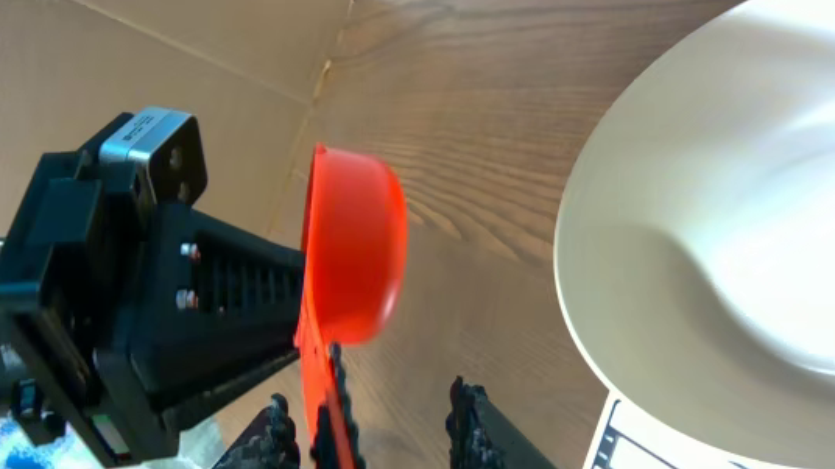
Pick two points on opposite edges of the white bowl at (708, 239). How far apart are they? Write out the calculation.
Actual size: about 15.7 cm
Edges: (706, 25), (706, 441)
Apparent size = 441 - 25 = 416 px
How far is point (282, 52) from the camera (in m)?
0.85
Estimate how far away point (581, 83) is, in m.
0.38
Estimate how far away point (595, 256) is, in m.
0.24
